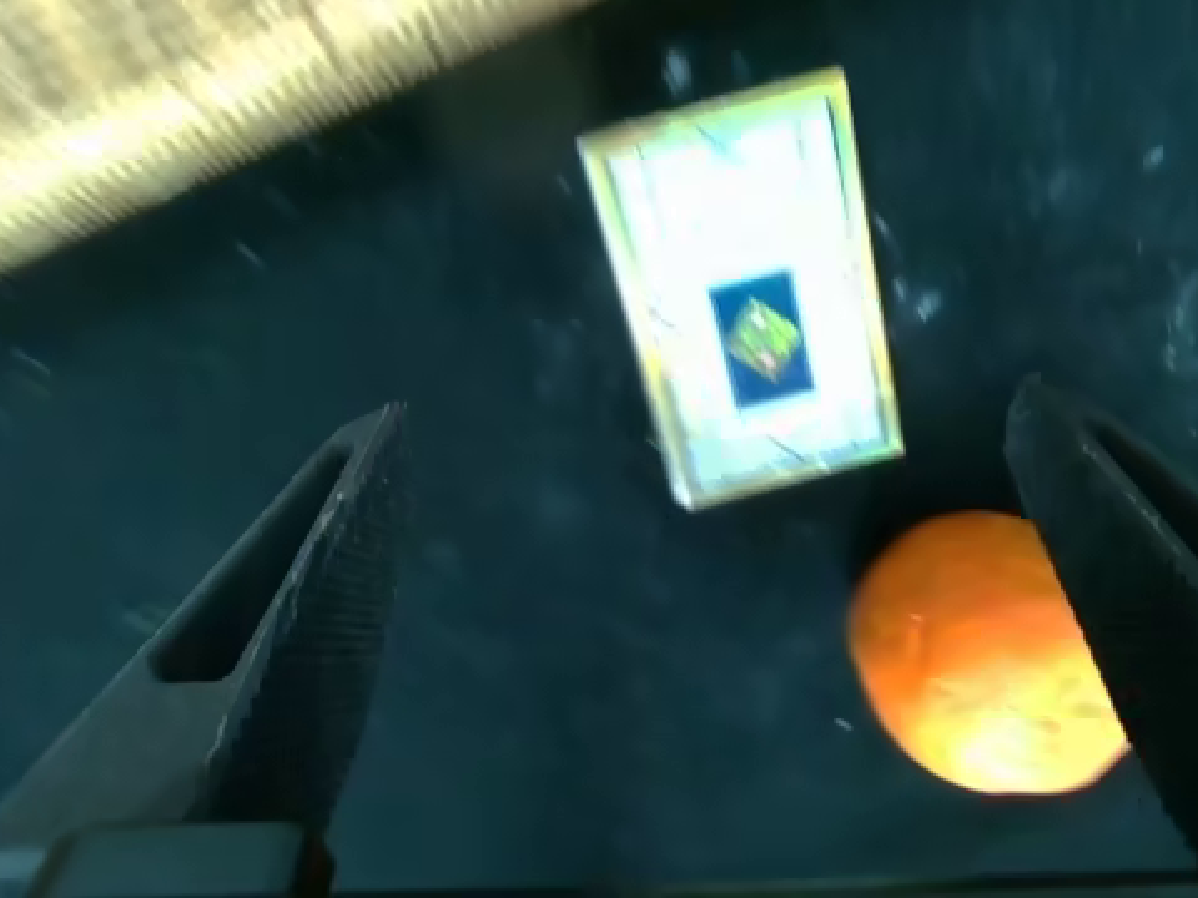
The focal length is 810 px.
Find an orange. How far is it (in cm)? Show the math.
Pixel: (969, 649)
Edges: (916, 529), (1029, 792)
Apparent size = √((1029 - 916)² + (792 - 529)²) = 286 px
Actual size ≈ 6.9 cm
Distance from the camera = focal length × actual size / apparent size = 810 × 6.9 / 286 = 19.5 cm
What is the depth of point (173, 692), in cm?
7.3
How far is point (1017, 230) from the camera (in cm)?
20.7
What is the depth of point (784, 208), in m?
0.185
